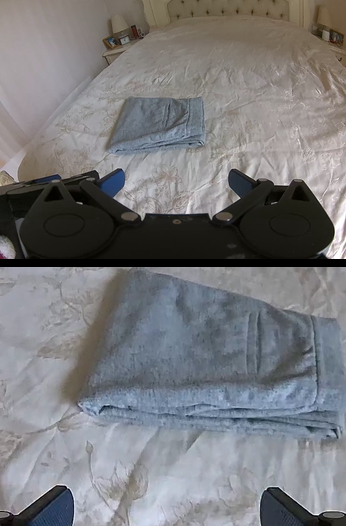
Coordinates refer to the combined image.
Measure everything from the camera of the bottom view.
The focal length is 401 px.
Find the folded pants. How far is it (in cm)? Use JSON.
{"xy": [214, 362], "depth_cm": 43.2}
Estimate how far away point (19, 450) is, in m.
0.362
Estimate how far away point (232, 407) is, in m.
0.395
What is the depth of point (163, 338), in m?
0.457
